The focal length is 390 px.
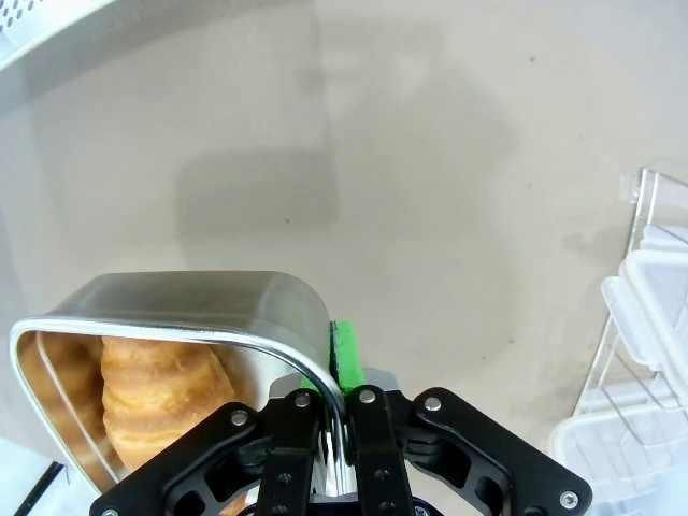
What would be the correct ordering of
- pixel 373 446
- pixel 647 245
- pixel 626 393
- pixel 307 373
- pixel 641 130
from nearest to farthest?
pixel 373 446 → pixel 307 373 → pixel 641 130 → pixel 647 245 → pixel 626 393

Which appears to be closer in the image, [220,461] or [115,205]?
[220,461]

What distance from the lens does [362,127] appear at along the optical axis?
9.01 inches

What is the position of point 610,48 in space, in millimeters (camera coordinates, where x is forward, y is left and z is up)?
(194, -178, 147)

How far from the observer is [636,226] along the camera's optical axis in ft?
0.769

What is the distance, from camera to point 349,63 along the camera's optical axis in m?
0.216

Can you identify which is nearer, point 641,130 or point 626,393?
point 641,130

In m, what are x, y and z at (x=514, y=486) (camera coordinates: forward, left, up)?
(0.072, -0.037, -0.049)

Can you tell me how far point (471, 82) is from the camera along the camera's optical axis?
214 mm

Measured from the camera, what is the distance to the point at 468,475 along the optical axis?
3.49 inches

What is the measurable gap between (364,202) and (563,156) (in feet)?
0.449

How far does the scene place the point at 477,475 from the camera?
8.5 cm

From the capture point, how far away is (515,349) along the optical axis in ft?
0.903

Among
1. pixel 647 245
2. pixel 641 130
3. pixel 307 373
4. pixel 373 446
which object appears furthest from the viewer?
pixel 647 245

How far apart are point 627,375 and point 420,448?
0.294m

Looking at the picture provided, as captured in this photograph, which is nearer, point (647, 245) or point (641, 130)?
point (641, 130)

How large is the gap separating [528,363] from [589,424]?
100mm

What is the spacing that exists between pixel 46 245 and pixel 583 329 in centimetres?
46.2

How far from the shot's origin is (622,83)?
201 mm

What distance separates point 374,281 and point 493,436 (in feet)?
0.590

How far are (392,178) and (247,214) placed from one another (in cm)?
9.8

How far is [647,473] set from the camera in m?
0.320

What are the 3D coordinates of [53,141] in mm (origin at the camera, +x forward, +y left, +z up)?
(245, 243, 102)
